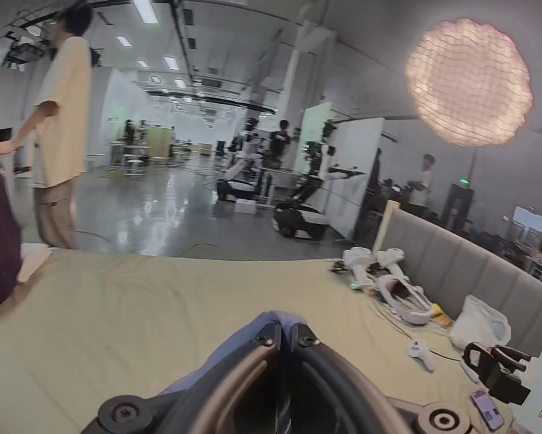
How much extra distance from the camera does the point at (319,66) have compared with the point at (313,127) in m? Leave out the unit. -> 1.35
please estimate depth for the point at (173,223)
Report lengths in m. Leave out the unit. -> 2.67
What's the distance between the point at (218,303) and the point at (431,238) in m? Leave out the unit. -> 1.01
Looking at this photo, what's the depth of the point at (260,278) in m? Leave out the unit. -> 0.91
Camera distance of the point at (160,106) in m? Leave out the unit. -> 6.08
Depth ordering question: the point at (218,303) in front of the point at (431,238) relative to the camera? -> yes
